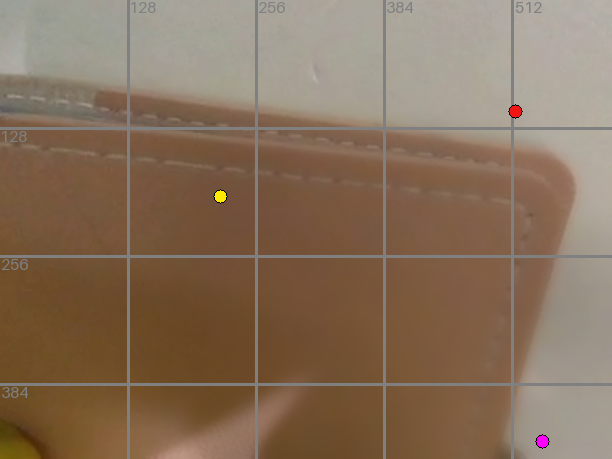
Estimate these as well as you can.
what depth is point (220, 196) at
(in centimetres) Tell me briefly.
From the viewpoint of this photo, point (220, 196) is 7.5 cm away.
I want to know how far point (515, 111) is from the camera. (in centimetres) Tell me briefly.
The range from the camera to point (515, 111) is 8.7 cm.
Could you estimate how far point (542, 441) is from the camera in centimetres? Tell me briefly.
The depth of point (542, 441) is 10.2 cm.
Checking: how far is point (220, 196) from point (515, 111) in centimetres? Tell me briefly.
In the real scene, point (220, 196) and point (515, 111) are separated by 3.7 cm, point to point.
